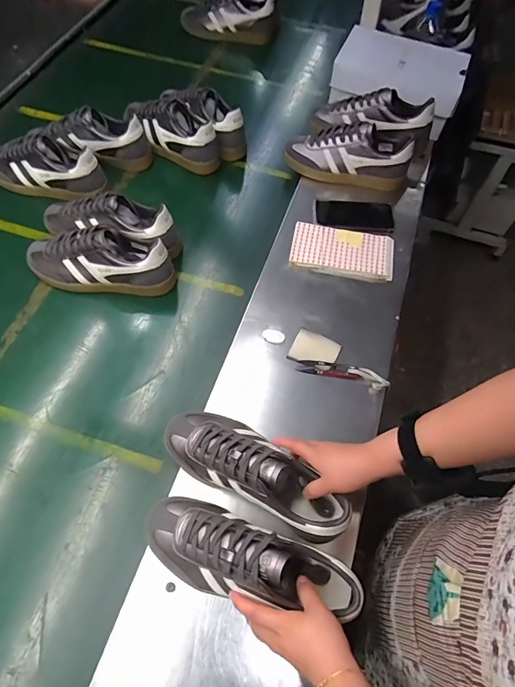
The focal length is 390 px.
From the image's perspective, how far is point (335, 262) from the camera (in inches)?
29.45

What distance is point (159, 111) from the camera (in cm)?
87.6

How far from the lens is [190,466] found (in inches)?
20.44

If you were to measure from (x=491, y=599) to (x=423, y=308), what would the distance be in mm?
1554

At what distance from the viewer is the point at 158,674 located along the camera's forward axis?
0.426m

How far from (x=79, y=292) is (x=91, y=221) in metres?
0.134

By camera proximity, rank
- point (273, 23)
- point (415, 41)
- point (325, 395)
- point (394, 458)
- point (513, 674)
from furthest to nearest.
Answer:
point (273, 23), point (415, 41), point (325, 395), point (394, 458), point (513, 674)

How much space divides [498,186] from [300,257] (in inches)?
48.78

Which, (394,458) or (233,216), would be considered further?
(233,216)

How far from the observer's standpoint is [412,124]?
0.822 meters

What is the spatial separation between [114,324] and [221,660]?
53.9 centimetres

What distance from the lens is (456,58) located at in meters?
0.972

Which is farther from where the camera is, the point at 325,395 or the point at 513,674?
the point at 325,395

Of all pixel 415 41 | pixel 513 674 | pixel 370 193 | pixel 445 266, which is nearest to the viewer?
pixel 513 674

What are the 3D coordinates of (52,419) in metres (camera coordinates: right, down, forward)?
(-0.322, 0.121, 0.607)

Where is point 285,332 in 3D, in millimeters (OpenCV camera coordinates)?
(48, -16, 667)

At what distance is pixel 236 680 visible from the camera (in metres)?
0.426

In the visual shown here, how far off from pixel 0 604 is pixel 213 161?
878mm

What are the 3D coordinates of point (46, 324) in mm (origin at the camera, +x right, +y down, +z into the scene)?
(-375, -30, 703)

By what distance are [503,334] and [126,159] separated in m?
1.591

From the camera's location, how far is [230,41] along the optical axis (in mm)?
1219

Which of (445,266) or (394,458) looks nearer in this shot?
(394,458)

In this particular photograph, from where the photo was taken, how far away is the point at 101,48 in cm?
117.9
